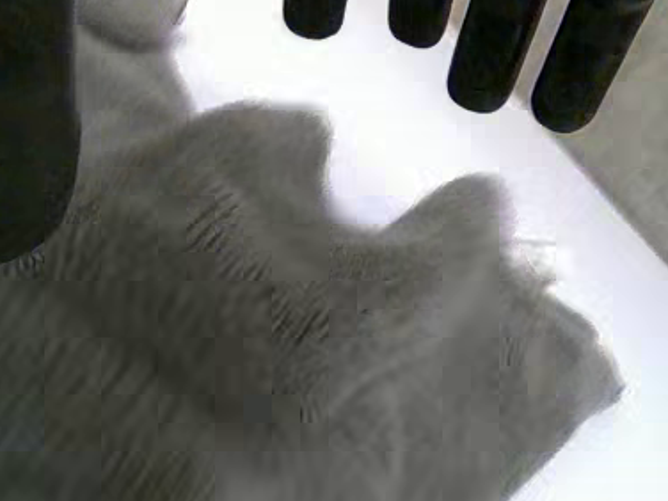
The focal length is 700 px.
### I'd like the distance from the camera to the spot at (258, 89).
Depth: 0.460 meters.

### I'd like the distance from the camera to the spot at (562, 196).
Depth: 0.567 meters.

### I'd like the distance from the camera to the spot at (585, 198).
Depth: 0.583 meters.

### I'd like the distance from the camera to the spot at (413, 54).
Depth: 0.575 meters.

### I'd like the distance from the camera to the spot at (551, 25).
Depth: 0.609 meters.

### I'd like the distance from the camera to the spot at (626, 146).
Depth: 0.590 meters.

